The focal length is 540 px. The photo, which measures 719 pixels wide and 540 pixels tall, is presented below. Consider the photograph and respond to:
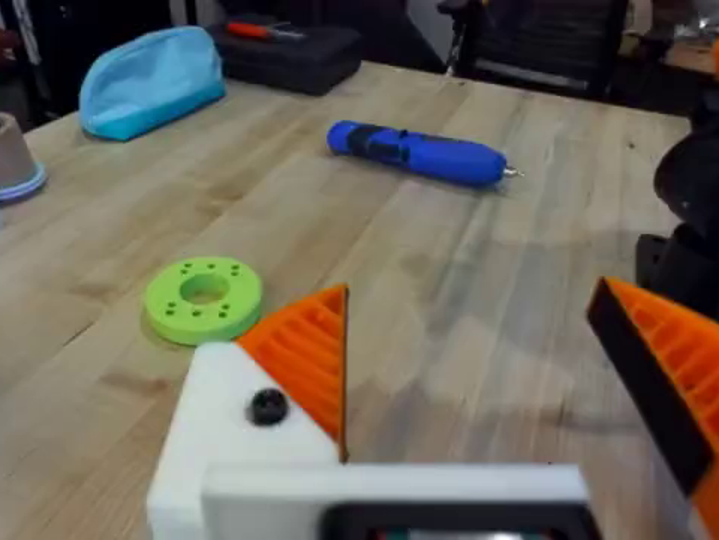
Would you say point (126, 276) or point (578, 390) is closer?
point (578, 390)

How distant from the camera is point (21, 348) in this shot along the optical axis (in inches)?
14.73

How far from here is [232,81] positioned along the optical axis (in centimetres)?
83.7

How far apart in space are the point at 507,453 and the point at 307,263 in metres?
0.23

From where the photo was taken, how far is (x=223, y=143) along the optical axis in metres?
0.66

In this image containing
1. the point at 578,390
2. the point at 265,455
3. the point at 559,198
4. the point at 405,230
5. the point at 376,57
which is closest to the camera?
the point at 265,455

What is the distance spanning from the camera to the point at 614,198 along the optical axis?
60.7 cm

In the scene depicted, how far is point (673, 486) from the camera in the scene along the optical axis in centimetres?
32.7

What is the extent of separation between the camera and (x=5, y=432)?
32.0cm

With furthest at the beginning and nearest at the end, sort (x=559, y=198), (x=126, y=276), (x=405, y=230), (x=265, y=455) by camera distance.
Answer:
(x=559, y=198) → (x=405, y=230) → (x=126, y=276) → (x=265, y=455)

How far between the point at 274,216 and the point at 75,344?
22.1 centimetres

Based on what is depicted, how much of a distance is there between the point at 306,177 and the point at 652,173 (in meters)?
0.41

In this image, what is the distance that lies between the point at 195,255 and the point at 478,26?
59.55 inches

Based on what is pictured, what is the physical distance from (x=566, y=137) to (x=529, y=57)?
3.527 feet

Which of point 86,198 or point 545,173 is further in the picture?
point 545,173

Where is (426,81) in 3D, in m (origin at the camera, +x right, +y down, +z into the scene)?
(0.107, -0.304, 0.892)

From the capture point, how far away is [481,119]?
0.77 metres

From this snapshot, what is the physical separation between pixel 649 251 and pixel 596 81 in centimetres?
131.1

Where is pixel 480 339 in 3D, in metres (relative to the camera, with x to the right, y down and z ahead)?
(0.090, 0.052, 0.415)

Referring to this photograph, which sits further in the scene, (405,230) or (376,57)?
(376,57)

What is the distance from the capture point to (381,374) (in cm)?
38.0

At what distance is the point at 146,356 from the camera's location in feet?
1.24

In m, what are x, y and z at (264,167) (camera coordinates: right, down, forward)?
(-0.108, -0.117, 0.617)
